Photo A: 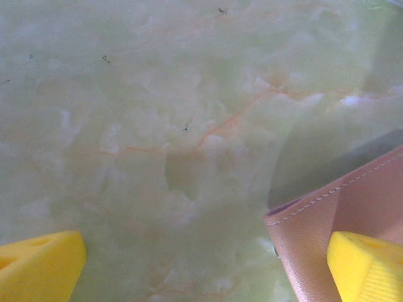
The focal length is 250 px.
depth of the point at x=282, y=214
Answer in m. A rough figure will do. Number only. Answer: 0.09
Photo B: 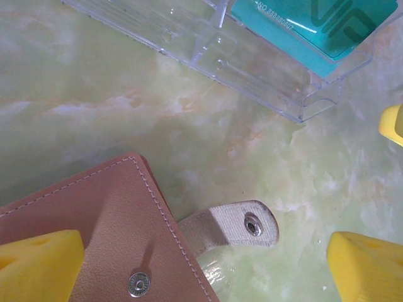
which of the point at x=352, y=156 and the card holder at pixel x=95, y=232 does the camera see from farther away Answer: point at x=352, y=156
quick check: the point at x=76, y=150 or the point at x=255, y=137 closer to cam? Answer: point at x=76, y=150
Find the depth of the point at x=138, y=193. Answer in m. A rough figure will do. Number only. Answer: 0.11
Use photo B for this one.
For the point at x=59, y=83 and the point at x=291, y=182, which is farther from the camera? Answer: point at x=291, y=182
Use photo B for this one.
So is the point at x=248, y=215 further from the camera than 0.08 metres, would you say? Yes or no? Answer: Yes
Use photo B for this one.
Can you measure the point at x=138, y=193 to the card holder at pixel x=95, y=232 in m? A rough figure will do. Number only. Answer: 0.02
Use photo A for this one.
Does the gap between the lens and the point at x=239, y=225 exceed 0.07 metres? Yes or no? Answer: Yes
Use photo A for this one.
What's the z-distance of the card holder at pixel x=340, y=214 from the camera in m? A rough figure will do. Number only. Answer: 0.10
